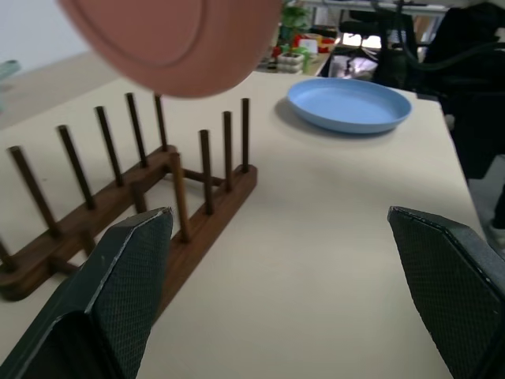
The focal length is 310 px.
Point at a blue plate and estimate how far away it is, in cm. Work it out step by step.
Location: (348, 106)
Endpoints: (288, 95), (407, 115)
Size in pixels = sqrt((407 - 288)^2 + (115 - 95)^2) = 121 px
True size: about 18.5 cm
Distance from the camera = focal length * true size / size in pixels = 310 * 18.5 / 121 = 47.4 cm
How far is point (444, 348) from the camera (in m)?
0.074
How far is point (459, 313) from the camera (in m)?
0.068
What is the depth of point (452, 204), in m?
0.323
